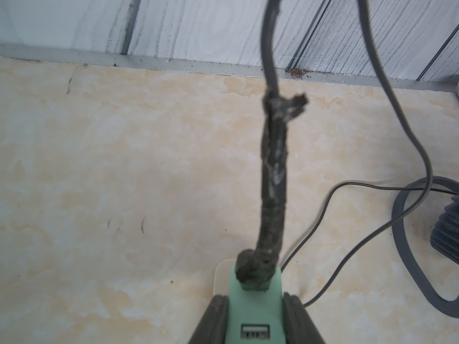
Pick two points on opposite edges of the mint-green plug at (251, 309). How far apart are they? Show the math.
Actual size ~ 1.9 cm
Edge pixels: (227, 309), (282, 309)
Size in pixels = 282 - 227 = 55 px
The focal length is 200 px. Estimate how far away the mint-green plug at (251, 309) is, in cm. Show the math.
Distance = focal length * actual size / size in pixels = 200 * 1.9 / 55 = 6.9 cm
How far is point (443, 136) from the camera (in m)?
0.285
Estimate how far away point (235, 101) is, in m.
0.242
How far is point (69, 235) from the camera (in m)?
0.164
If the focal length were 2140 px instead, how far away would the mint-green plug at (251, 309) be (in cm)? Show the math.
Distance = focal length * actual size / size in pixels = 2140 * 1.9 / 55 = 73.9 cm
